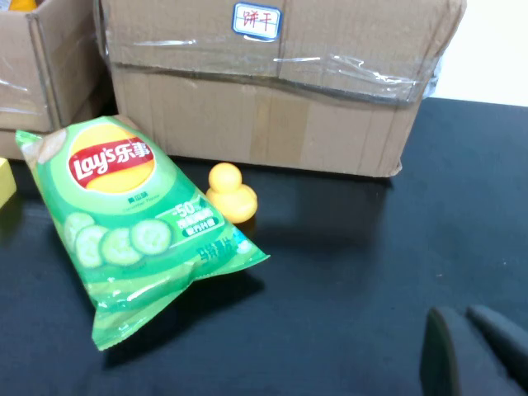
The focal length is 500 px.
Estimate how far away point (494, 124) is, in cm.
60.7
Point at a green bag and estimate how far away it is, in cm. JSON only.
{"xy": [142, 234], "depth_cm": 36.2}
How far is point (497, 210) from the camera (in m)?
0.492
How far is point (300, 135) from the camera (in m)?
0.480
